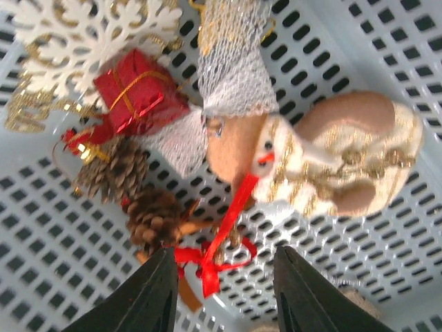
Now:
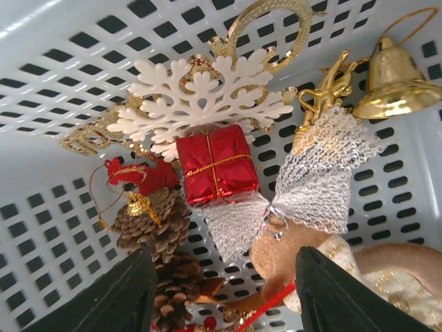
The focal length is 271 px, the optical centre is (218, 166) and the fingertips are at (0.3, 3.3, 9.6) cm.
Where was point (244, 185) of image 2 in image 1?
[154, 99]
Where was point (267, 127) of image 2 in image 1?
[175, 42]
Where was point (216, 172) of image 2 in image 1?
[128, 98]
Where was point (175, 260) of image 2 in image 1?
[146, 196]
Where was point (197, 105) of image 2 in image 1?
[90, 36]
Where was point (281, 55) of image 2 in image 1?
out of view
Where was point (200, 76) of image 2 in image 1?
[69, 1]
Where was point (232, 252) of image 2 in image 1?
[185, 164]
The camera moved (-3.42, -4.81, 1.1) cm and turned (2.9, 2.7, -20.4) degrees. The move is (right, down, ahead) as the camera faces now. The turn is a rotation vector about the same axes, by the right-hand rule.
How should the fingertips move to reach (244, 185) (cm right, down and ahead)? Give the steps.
Match in image 1: (154, 99)
Lens distortion: small
Corrected for the turn = (154, 99) rotated by (-2.9, -2.7, 20.4) degrees = (167, 92)
Disparity in y = 92 - 185 = -93 px
Pixels from centre = 92 - 166 = -74 px
Depth = (focal length × move down - pixels from centre × move ahead) / disparity = (271 × (-4.81) - (-74) × 1.1) / (-93) = (-1303.51 - (-81.4)) / (-93) = -1222.11 / (-93) = 13.1 cm
Right of the camera = (x - centre x) × depth / focal length = (244 - 218) × 13.1 / 271 = 1.3 cm
Down from the camera = (y - centre y) × depth / focal length = (185 - 166) × 13.1 / 271 = 0.9 cm
From the fingertips = (right, down, depth) - fingertips = (1.3, 0.9, 13.1) - (0.3, 3.3, 9.6) = (1.0, -2.4, 3.5) cm
Between the fingers? no
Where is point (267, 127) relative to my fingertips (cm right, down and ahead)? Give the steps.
Match in image 1: (175, 42)
Lens distortion: small
Corrected for the turn = (175, 42) rotated by (-2.9, -2.7, 20.4) degrees = (206, 48)
Disparity in y = 48 - 127 = -79 px
Pixels from centre = 48 - 166 = -118 px
Depth = (focal length × move down - pixels from centre × move ahead) / disparity = (271 × (-4.81) - (-118) × 1.1) / (-79) = (-1303.51 - (-129.8)) / (-79) = -1173.71 / (-79) = 14.9 cm
Right of the camera = (x - centre x) × depth / focal length = (267 - 218) × 14.9 / 271 = 2.7 cm
Down from the camera = (y - centre y) × depth / focal length = (127 - 166) × 14.9 / 271 = -2.1 cm
From the fingertips = (right, down, depth) - fingertips = (2.7, -2.1, 14.9) - (0.3, 3.3, 9.6) = (2.4, -5.4, 5.3) cm
Between the fingers? no
